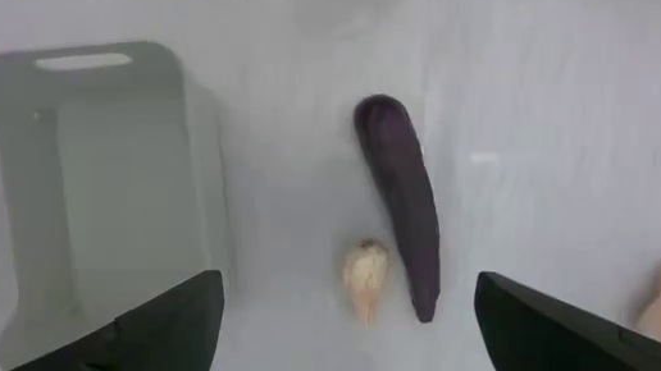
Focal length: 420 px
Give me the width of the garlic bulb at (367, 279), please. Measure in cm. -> 2.9
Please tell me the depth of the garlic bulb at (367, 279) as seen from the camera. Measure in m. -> 0.283
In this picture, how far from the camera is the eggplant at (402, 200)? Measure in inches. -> 10.9
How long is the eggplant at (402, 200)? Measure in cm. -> 14.9
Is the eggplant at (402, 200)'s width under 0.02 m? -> no
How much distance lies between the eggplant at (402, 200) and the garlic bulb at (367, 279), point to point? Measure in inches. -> 2.3
